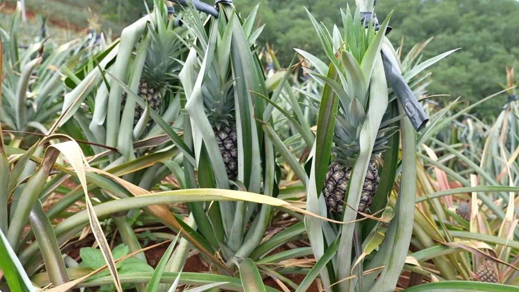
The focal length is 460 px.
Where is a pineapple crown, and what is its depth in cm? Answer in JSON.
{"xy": [352, 79], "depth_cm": 90.6}
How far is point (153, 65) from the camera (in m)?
1.547
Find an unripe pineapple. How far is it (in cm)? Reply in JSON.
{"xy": [223, 123], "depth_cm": 126.7}
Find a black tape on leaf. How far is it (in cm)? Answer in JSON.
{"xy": [398, 80], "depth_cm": 86.8}
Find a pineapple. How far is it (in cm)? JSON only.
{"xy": [351, 118], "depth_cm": 95.6}
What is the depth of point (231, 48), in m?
1.151
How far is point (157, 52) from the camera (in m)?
1.517
